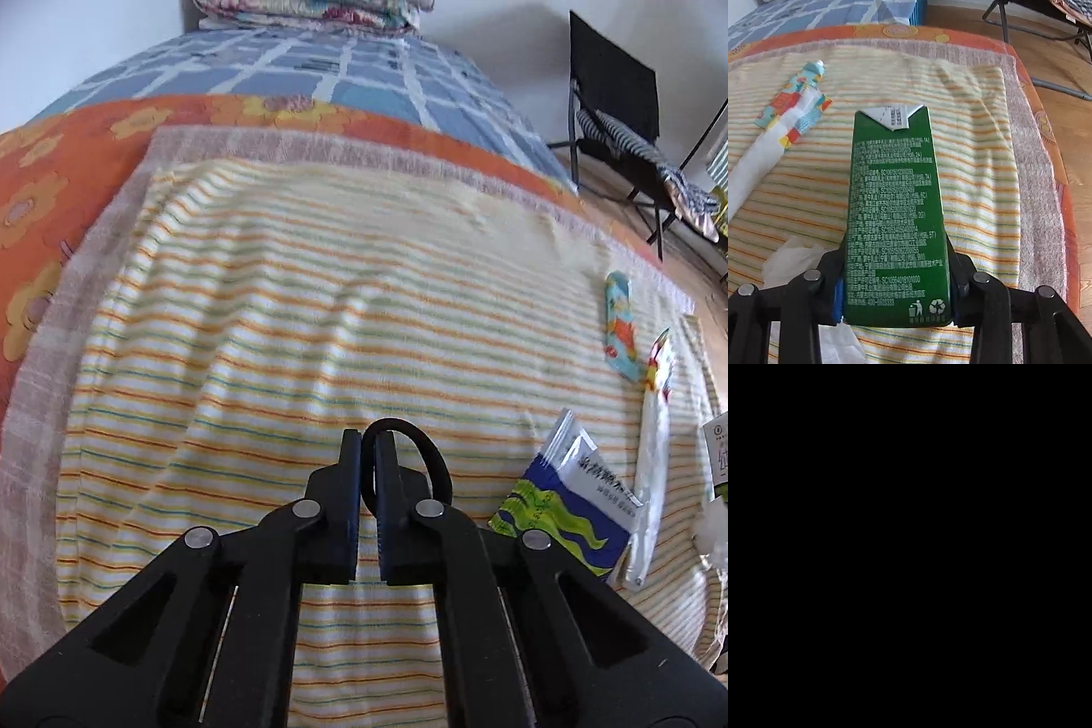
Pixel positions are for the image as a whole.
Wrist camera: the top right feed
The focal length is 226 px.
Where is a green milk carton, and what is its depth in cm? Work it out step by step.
Position in the image: (894, 205)
Edge pixels: (847, 218), (943, 216)
Span in the image = √((943 - 847)² + (218 - 216)²) = 96 px
Actual span ≈ 3.9 cm
Depth = focal length · actual span / span in the image = 226 · 3.9 / 96 = 9.2 cm
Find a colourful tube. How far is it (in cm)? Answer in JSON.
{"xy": [797, 92], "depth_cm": 20.3}
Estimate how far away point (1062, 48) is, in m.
0.926
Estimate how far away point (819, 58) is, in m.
0.267
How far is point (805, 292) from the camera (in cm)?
6.7
